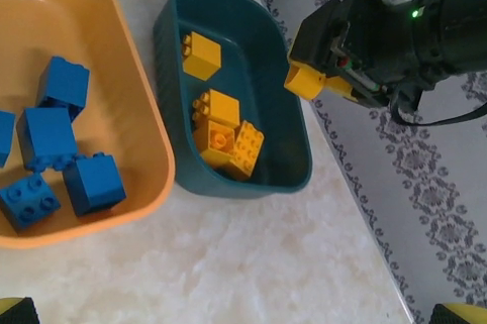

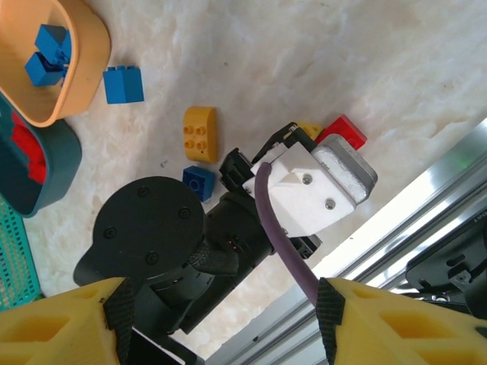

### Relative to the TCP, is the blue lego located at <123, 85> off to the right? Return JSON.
{"estimate": false}

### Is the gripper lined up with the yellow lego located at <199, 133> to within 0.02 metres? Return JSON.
{"estimate": false}

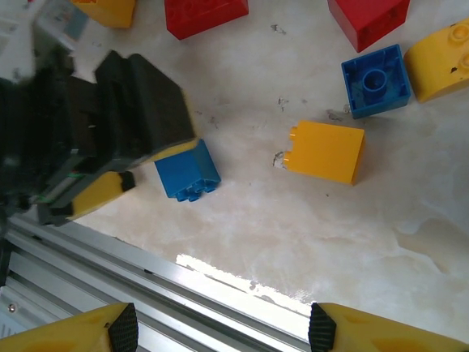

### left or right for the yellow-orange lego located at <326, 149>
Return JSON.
{"estimate": "right"}

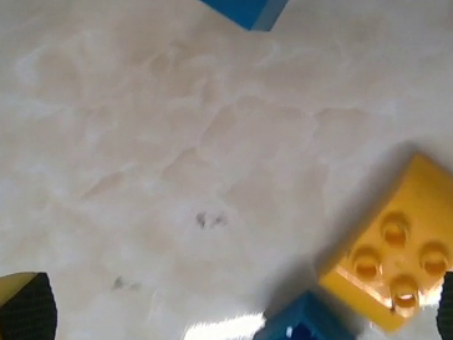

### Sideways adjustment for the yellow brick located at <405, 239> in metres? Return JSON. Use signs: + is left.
{"left_m": -0.054}

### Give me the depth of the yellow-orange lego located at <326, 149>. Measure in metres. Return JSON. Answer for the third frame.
{"estimate_m": 0.186}

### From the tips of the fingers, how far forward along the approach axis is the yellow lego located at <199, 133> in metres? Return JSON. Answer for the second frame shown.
{"estimate_m": 0.265}

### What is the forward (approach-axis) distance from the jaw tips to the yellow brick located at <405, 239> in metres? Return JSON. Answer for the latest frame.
{"estimate_m": 0.062}

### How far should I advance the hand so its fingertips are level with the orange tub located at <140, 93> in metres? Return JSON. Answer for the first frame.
{"estimate_m": 0.257}

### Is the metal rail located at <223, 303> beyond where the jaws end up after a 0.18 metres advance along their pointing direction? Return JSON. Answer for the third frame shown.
{"estimate": false}

